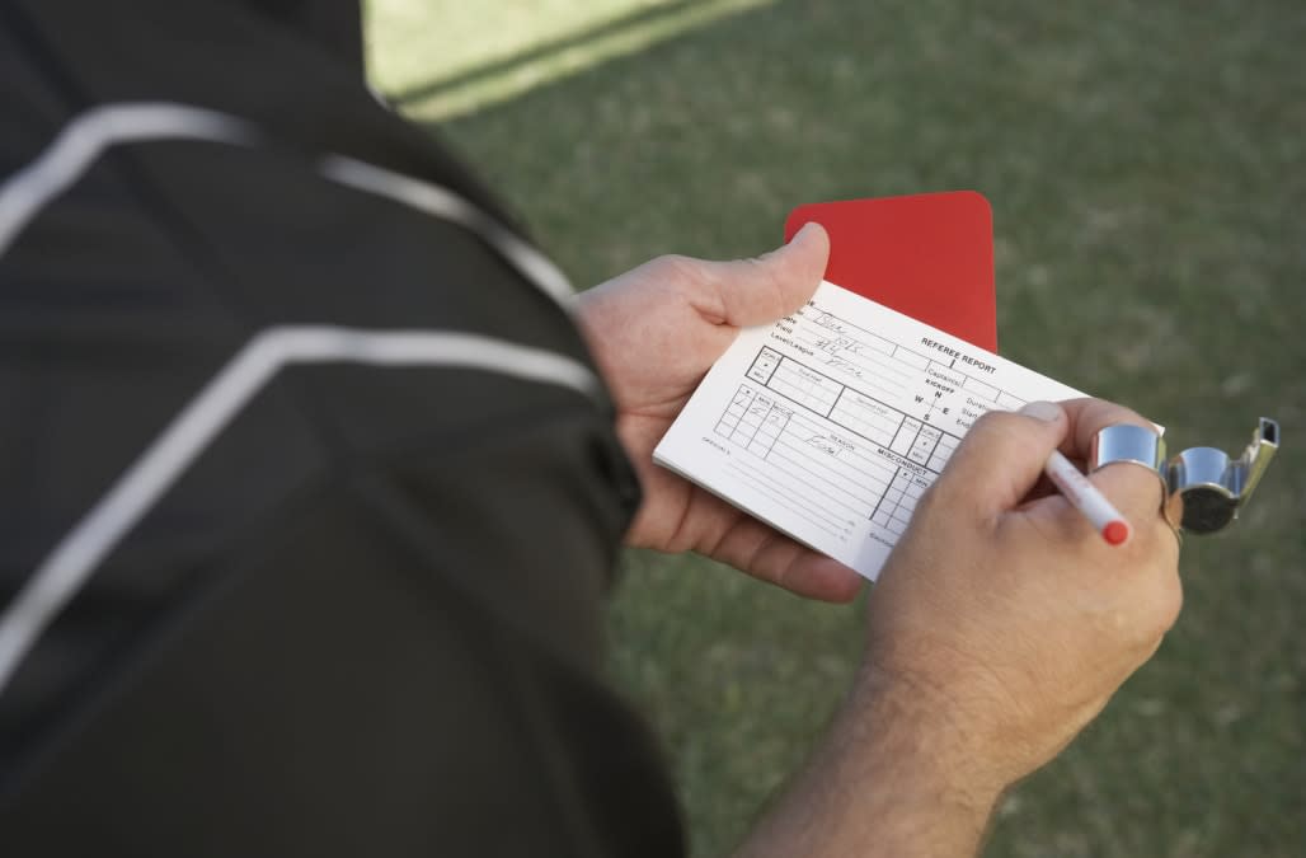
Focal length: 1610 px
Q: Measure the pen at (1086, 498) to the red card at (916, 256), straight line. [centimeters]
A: 15.0
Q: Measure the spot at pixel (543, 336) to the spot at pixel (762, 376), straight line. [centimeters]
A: 23.0
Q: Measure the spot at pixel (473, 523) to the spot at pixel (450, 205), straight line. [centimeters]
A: 7.3
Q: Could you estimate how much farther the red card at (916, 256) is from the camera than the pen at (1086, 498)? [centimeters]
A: 12.0
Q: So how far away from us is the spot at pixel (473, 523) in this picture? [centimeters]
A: 34.7
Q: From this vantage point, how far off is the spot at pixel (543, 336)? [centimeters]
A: 36.9
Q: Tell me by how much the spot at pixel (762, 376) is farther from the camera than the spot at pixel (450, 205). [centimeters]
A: 22.5
